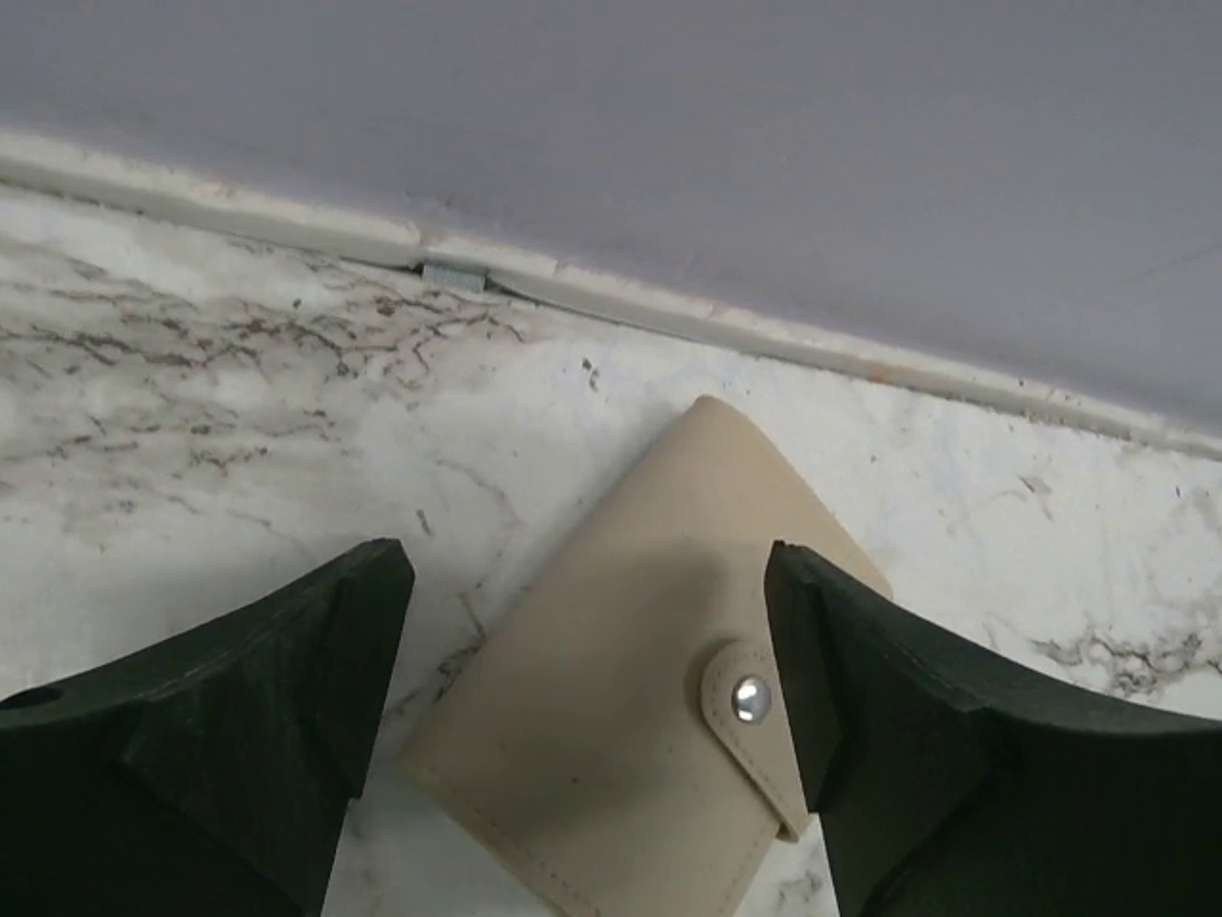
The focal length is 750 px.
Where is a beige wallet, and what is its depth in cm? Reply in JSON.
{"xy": [592, 749], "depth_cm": 14.5}
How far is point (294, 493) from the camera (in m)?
0.15
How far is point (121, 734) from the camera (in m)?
0.07
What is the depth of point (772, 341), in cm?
20.4
